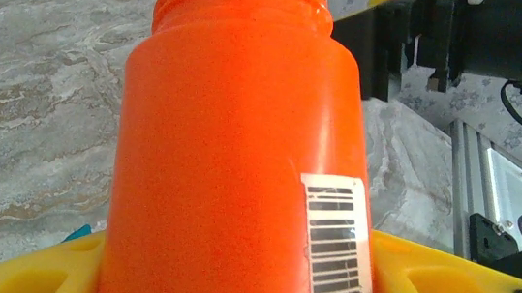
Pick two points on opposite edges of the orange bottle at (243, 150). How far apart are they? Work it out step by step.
Real size ~ 4.7 cm
Edge pixels: (117, 150), (364, 150)
Size in the image = 364 - 117 = 247 px
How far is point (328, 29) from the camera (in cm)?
8.6
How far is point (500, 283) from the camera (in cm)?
6.1
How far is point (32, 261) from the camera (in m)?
0.069
